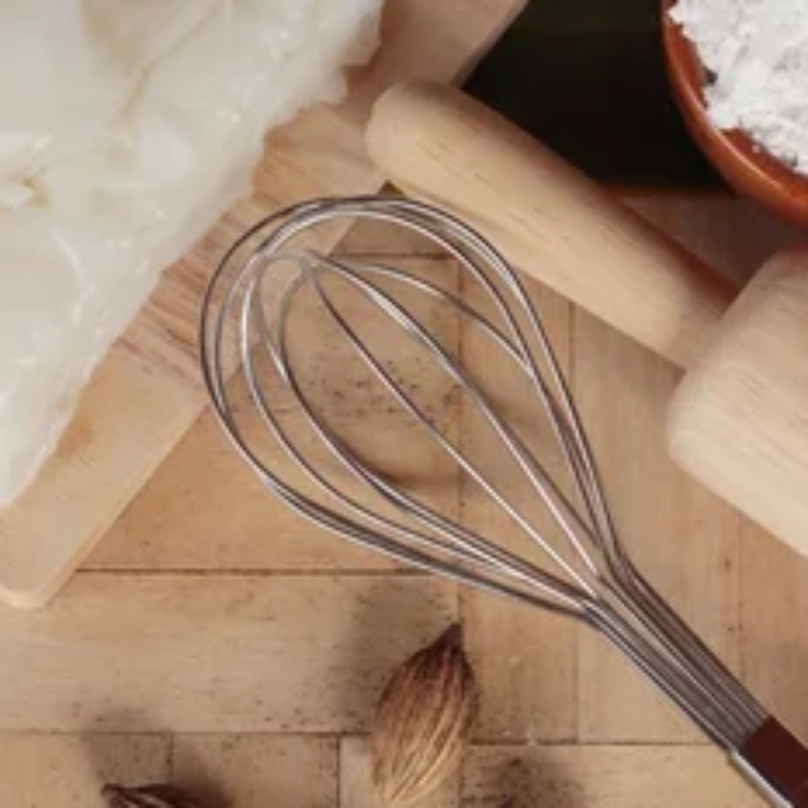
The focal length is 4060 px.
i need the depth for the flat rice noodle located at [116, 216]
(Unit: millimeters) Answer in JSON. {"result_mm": 809}
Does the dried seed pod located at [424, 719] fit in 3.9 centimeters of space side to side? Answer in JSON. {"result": true}
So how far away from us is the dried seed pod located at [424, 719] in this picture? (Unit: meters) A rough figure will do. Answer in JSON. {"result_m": 0.83}
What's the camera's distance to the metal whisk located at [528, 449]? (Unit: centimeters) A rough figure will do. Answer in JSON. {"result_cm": 85}
